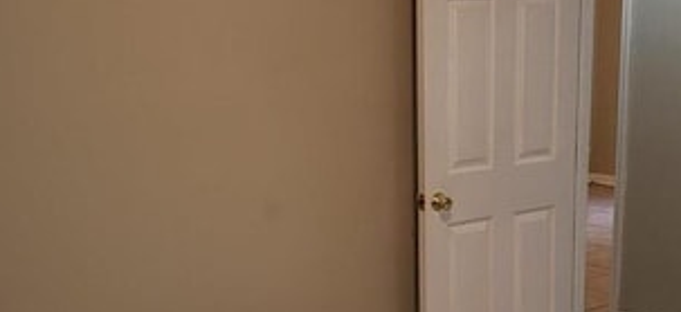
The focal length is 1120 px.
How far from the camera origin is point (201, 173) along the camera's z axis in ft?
10.5

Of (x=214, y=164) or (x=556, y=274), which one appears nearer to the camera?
(x=214, y=164)

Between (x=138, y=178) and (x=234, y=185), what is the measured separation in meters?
0.31

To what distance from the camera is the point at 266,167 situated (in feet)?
11.0

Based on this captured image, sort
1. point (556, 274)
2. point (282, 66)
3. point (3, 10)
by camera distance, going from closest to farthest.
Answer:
point (3, 10) < point (282, 66) < point (556, 274)

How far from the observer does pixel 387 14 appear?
3564 mm

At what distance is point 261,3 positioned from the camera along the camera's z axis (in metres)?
3.26

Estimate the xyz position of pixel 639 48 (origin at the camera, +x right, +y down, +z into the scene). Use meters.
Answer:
(1.26, -0.45, 4.72)

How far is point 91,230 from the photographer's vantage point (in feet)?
9.92

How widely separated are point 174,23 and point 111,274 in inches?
27.8

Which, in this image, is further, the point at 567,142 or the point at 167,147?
the point at 567,142

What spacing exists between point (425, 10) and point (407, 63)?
22 cm

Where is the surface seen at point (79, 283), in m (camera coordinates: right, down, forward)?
(-0.70, 0.34, 3.02)

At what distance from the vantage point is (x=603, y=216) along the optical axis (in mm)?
7744

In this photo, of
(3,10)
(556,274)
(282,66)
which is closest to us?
(3,10)

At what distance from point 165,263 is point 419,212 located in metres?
0.88

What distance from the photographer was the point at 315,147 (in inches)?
136

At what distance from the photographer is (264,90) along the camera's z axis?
3300 mm

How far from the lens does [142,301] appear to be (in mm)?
3133

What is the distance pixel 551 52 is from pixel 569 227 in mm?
635

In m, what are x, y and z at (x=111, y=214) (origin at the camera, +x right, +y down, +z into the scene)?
(-0.62, 0.16, 3.05)

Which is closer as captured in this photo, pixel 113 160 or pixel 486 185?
pixel 113 160

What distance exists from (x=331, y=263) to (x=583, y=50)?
1.17 m
